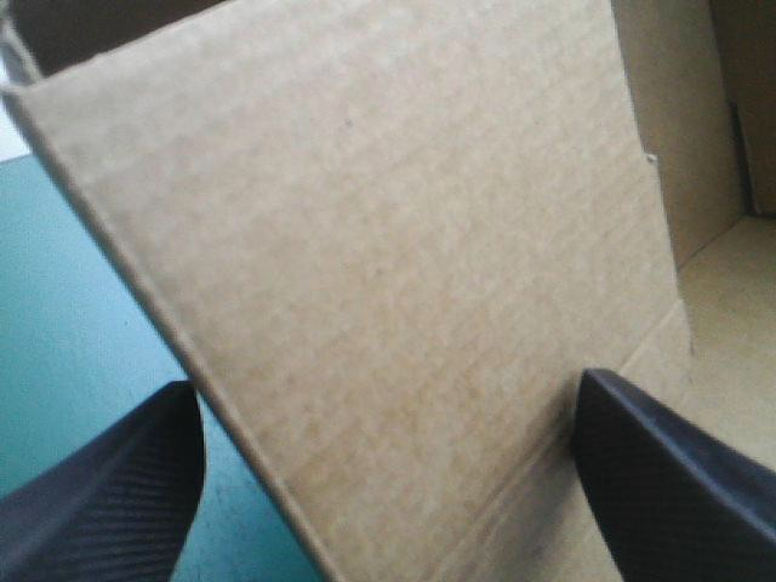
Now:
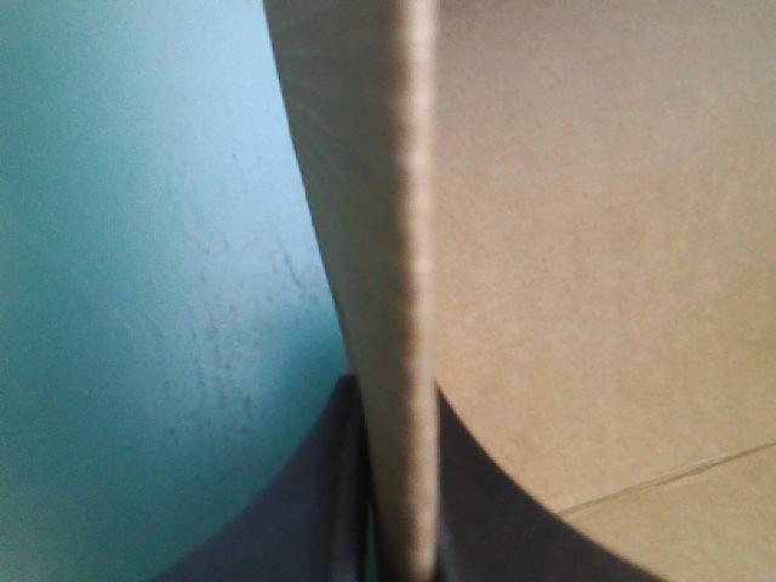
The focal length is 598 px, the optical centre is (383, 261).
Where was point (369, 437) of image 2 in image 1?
on the gripper
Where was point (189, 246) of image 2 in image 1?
[122, 401]
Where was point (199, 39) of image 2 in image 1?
hidden
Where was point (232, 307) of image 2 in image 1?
hidden
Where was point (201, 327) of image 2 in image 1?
hidden
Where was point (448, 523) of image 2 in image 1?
on the gripper
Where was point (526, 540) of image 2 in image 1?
on the gripper
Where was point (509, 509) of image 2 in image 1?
on the gripper
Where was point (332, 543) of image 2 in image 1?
on the gripper
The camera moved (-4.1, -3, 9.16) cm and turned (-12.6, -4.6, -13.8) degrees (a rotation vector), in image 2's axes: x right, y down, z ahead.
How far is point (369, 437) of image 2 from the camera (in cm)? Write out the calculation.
Match in image 1: it moves with the camera, so can't triangulate
Depth by eye: about 9.5 cm
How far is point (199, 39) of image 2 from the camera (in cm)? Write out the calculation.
Match in image 1: hidden, so can't triangulate
Depth by eye: about 37.6 cm
